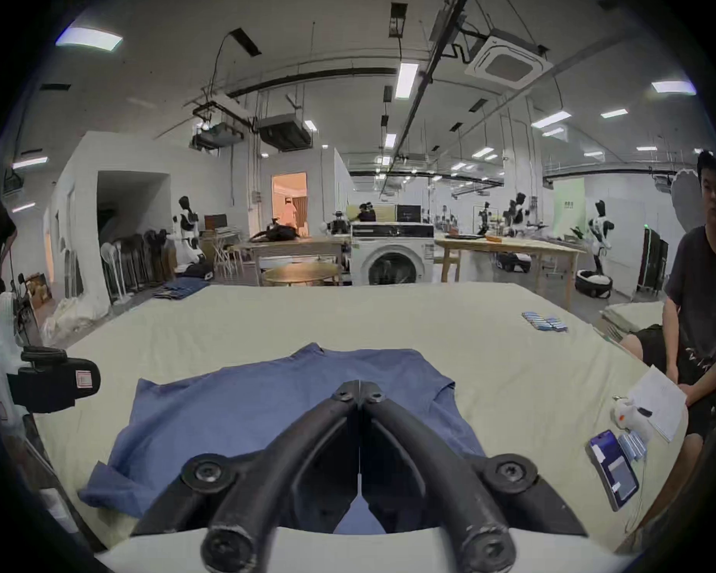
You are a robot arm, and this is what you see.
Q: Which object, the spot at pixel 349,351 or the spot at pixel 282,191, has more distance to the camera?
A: the spot at pixel 282,191
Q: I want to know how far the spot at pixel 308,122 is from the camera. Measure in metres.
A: 6.65 m
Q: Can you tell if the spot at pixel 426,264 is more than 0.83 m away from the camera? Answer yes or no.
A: yes
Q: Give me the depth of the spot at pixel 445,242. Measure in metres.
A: 1.47 m
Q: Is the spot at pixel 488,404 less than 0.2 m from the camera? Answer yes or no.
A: no
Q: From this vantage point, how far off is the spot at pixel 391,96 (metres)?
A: 5.43 m
